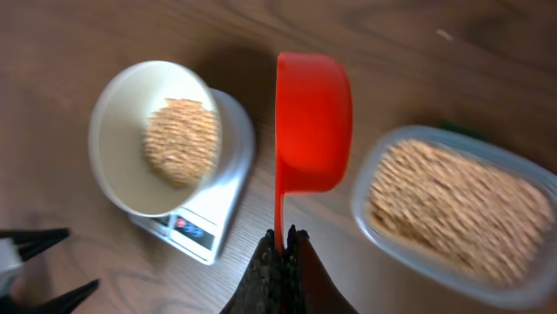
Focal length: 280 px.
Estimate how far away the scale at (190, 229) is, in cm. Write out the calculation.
Physical span ~ 20.8 cm
Edge pixels: (169, 243), (249, 119)
Span in the image = sqrt((249 - 169)**2 + (243 - 119)**2) = 148 px
Depth = focal length * physical span / span in the image = 280 * 20.8 / 148 = 39.4 cm
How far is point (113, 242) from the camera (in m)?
0.446
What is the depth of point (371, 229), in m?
0.261
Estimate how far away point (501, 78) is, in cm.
29.0
